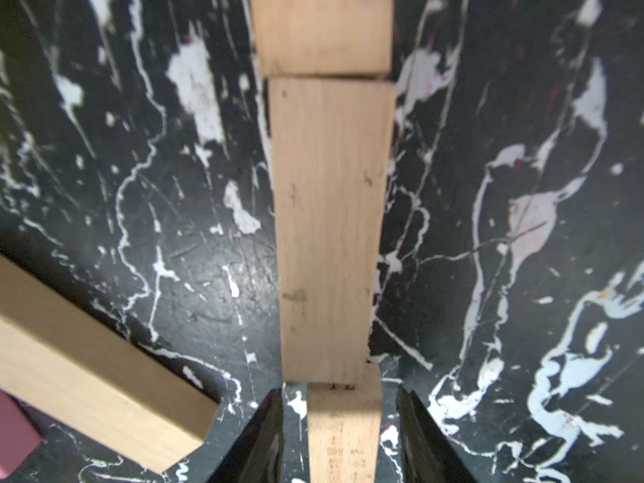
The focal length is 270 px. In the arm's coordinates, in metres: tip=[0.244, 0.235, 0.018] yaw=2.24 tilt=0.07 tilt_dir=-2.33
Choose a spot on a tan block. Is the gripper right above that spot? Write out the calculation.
Tan block: pixel (342, 443)
Going straight down, the gripper lands at: (345, 402)
Error right in the picture ≈ -0.001 m
Error up in the picture ≈ -0.006 m
Picture right, in the arm's axes = (cos(yaw), sin(yaw)) = (cos(2.24), sin(2.24)) = (-0.620, 0.784)
Picture up, in the arm's axes = (-sin(yaw), cos(yaw)) = (-0.784, -0.620)
Move = error right × picture right + error up × picture up = -0.001 × (-0.620, 0.784) + (-0.006) × (-0.784, -0.620) = (0.005, 0.003) m
New position = tip + move = (0.244, 0.235) + (0.005, 0.003) = (0.249, 0.238) m
Length of the move = √(0.005² + 0.003²) = 0.006 m
Lined up (within 0.02 m)? 0.006 < 0.02, so yes
